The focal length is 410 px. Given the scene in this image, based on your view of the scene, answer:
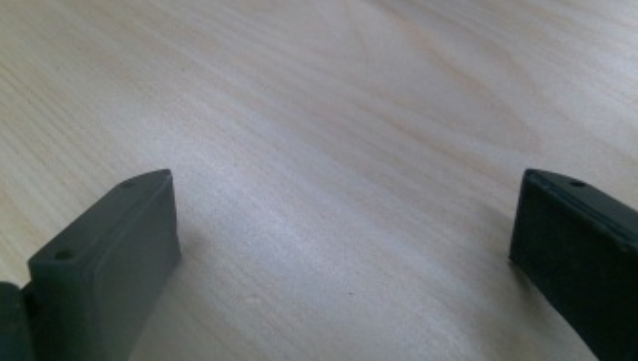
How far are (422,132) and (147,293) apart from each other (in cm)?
8.2

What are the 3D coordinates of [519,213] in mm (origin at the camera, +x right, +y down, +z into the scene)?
(41, 7, 86)

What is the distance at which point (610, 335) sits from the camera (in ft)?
0.220

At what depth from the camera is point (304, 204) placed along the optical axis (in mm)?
109

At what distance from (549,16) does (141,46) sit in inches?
5.38

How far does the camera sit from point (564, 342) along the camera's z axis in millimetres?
95

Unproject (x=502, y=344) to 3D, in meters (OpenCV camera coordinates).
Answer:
(0.041, 0.037, 0.094)

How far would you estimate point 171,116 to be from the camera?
121mm

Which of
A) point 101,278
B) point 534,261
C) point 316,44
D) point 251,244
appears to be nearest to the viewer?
point 101,278

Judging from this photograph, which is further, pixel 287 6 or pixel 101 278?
pixel 287 6

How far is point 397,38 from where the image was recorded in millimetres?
134

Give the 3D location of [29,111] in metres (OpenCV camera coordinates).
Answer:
(-0.089, -0.021, 0.122)

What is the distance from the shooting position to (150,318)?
0.316ft

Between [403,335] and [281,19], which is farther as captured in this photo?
[281,19]

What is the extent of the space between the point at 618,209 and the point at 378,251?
5.0 centimetres

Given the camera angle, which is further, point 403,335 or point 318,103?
point 318,103

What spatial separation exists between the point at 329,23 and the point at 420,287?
8.9 cm

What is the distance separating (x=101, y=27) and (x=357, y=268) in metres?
0.118

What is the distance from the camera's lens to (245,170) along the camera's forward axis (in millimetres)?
113

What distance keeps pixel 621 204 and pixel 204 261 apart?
3.45 inches

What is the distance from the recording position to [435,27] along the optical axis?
0.447 ft

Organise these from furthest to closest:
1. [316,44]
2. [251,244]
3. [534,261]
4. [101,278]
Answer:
1. [316,44]
2. [251,244]
3. [534,261]
4. [101,278]

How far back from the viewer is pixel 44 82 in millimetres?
127
